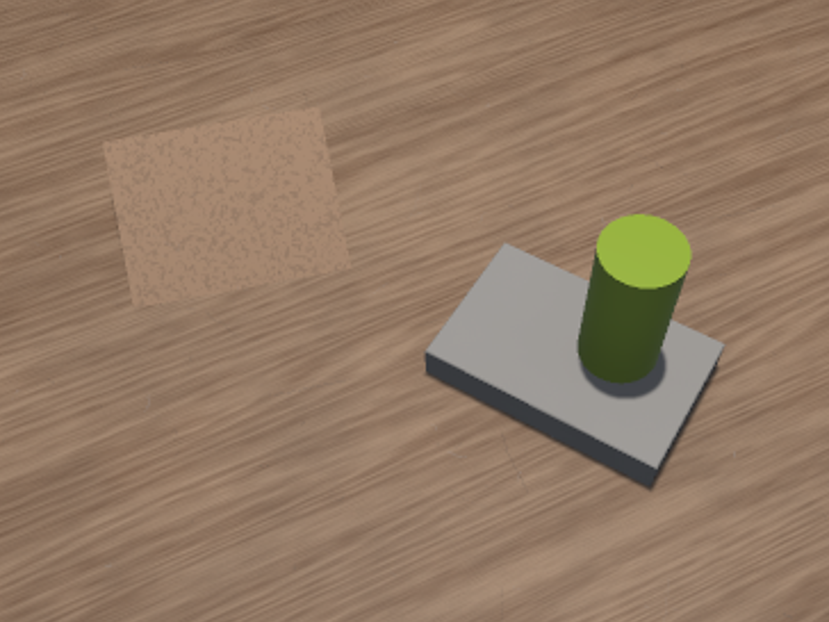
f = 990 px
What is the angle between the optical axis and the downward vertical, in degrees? 35°
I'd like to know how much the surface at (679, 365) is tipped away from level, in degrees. 0°
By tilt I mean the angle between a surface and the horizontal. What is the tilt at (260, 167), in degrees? 27°
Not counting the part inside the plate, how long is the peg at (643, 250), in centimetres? 5.8 centimeters
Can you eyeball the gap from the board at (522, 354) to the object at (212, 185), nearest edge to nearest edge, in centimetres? 5.3 centimeters
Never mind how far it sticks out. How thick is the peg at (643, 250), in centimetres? 3.1 centimeters
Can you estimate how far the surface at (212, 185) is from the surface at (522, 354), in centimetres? 14.8 centimeters
